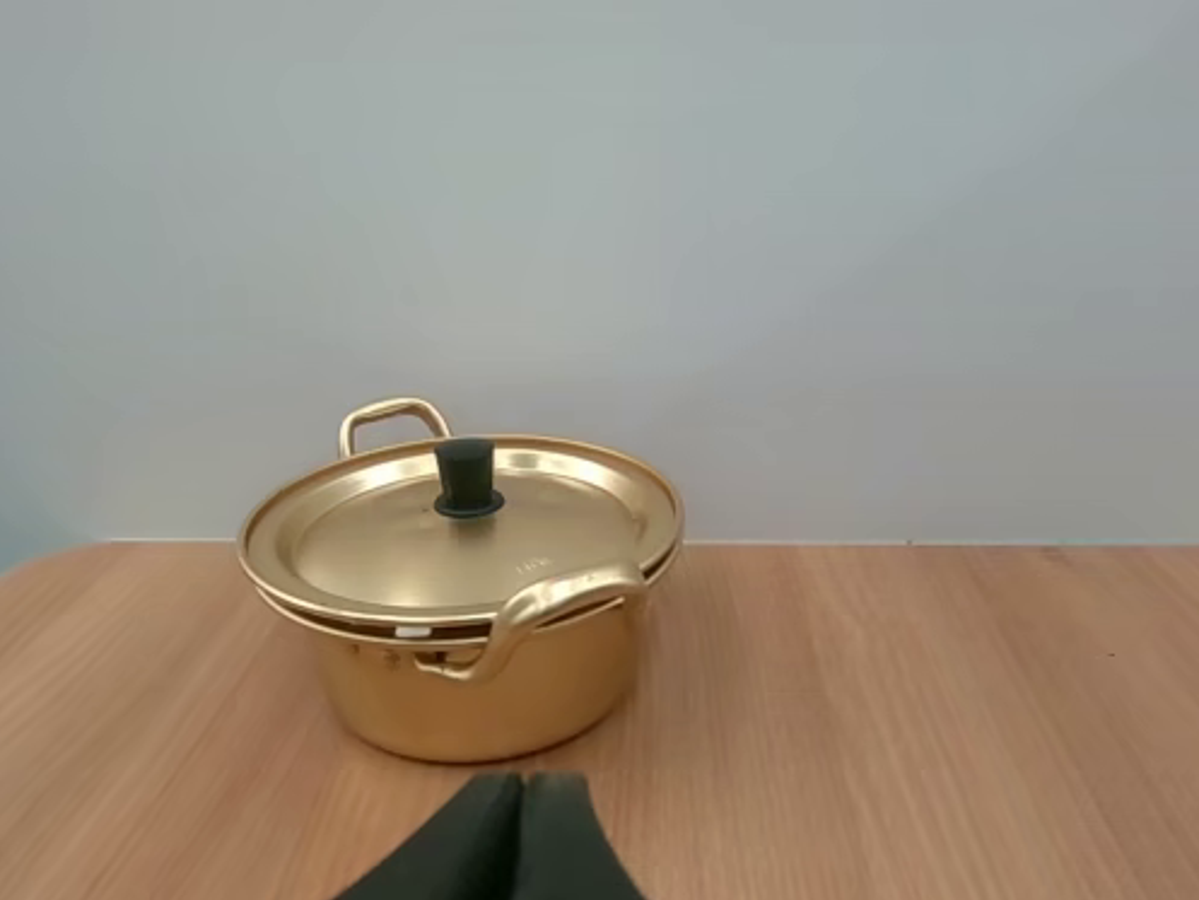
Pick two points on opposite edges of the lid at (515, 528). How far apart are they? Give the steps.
True size ≈ 16.6 cm
Edge pixels: (239, 540), (682, 521)
Apparent size = √((682 − 239)² + (540 − 521)²) = 443 px
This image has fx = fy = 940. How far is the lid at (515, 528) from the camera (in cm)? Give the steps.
Distance = focal length × true size / apparent size = 940 × 16.6 / 443 = 35.2 cm
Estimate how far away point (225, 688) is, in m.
0.398
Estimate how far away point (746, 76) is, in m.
0.392
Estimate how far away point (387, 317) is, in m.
0.452
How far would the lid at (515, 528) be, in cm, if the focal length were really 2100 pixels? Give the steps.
Distance = focal length × true size / apparent size = 2100 × 16.6 / 443 = 78.7 cm
